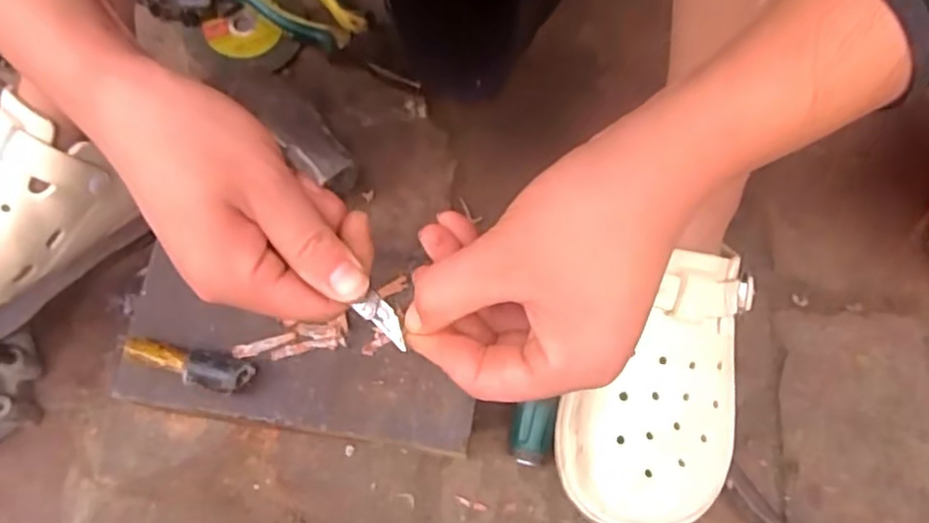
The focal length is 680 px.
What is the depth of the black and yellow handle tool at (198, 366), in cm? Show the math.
Edges: (122, 349), (255, 376)
True size across the line of sight ≈ 8.2 cm
Size in pixels = √((255 - 122)² + (376 - 349)²) = 136 px
Depth = focal length × true size / size in pixels = 680 × 8.2 / 136 = 41.0 cm
